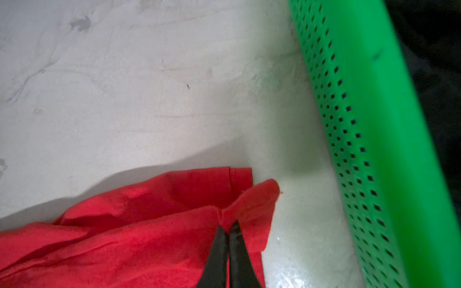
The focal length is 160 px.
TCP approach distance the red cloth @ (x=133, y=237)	2.3 cm
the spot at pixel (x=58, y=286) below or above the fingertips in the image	Below
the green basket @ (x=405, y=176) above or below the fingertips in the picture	Above
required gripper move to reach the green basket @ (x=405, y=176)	Right by 5.4 cm / up by 5.8 cm / back by 2.4 cm
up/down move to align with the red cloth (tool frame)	Down by 3.4 cm
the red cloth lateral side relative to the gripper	Left
